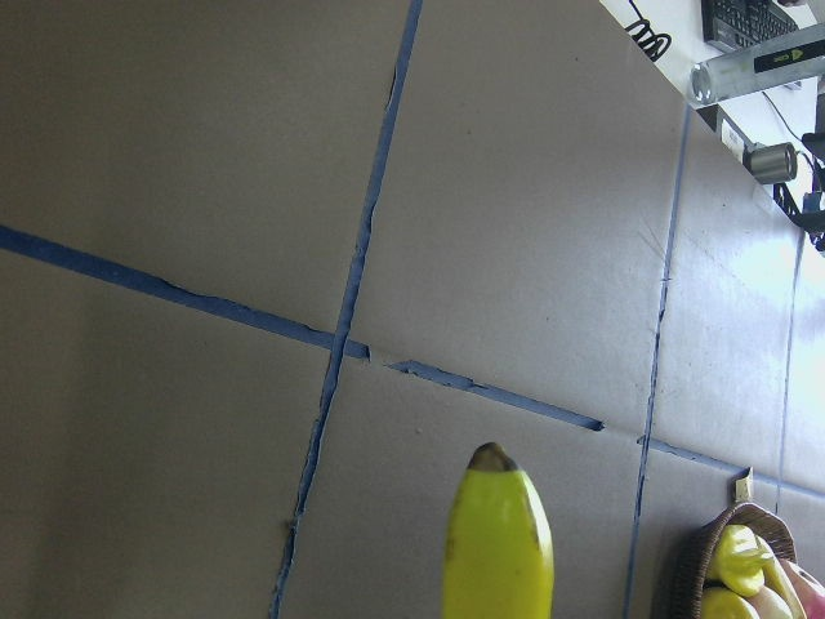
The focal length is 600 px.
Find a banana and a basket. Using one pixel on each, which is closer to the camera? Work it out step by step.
Banana: at (499, 542), depth: about 14.2 cm
Basket: at (691, 568), depth: about 61.9 cm
Compare the depths: 14.2 < 61.9
Closer: banana
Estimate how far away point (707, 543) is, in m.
0.621
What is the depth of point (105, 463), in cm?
28.6
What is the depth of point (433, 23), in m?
0.436
